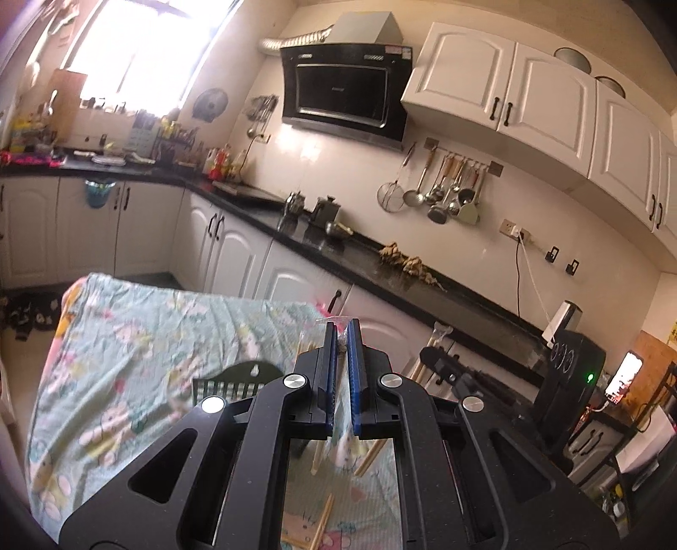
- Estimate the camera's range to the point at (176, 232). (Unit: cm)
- 144 cm
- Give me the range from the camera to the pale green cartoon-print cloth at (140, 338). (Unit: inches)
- 16 in
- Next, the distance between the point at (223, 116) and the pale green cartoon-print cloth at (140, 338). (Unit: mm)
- 2039 mm
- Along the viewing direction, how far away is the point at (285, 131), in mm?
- 1672 mm
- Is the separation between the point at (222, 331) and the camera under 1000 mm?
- yes
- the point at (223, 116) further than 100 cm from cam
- yes
